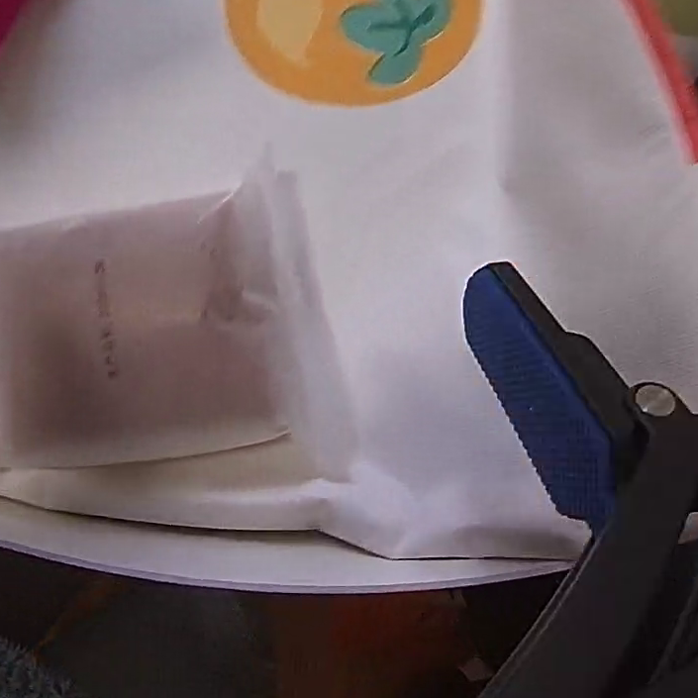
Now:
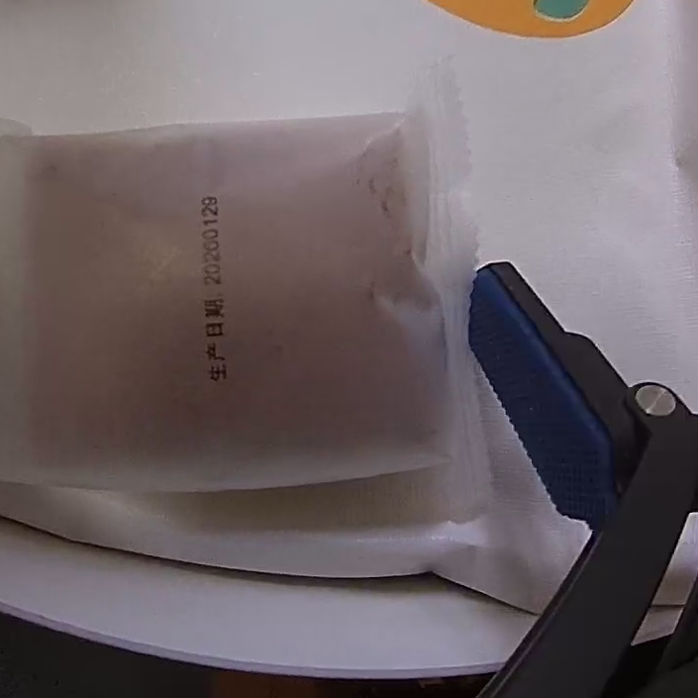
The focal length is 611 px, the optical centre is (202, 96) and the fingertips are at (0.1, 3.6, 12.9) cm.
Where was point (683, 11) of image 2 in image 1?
[510, 55]
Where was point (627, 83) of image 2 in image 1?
[456, 126]
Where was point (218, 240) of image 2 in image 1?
[107, 287]
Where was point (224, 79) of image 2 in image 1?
[124, 172]
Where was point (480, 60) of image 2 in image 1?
[320, 131]
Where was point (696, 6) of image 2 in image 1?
[518, 49]
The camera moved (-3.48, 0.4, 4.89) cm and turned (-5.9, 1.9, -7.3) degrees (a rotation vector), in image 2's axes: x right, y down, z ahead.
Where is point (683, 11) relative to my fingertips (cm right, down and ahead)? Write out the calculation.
In image 1: (510, 55)
Lens distortion: too large to triangulate
Depth by eye ≈ 12.1 cm
Right of the camera ≈ 12.5 cm
Down from the camera ≈ -2.2 cm
Offset = (right, down, depth) - fingertips = (12.5, -2.2, 12.1) - (0.1, 3.6, 12.9) = (12.4, -5.8, -0.8) cm
Between the fingers? no
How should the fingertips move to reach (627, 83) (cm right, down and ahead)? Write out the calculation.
In image 1: (456, 126)
Lens distortion: too large to triangulate
Depth by eye ≈ 12.1 cm
Right of the camera ≈ 10.2 cm
Down from the camera ≈ -0.3 cm
Offset = (right, down, depth) - fingertips = (10.2, -0.3, 12.1) - (0.1, 3.6, 12.9) = (10.1, -3.9, -0.8) cm
Between the fingers? no
